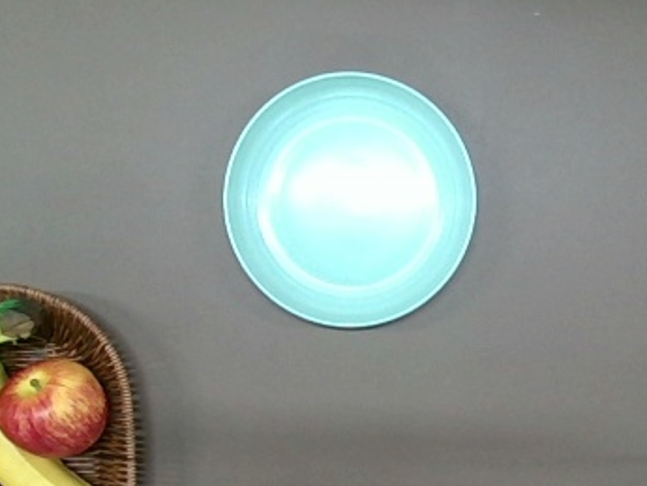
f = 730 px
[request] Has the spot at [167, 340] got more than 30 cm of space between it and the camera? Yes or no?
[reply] Yes.
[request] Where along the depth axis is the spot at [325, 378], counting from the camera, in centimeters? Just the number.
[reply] 59.3
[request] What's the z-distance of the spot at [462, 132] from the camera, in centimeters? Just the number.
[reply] 59.3
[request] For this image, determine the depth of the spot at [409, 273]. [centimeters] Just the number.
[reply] 57.9
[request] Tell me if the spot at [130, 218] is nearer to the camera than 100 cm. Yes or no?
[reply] Yes.
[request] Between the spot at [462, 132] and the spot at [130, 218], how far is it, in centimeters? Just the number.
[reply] 27.9
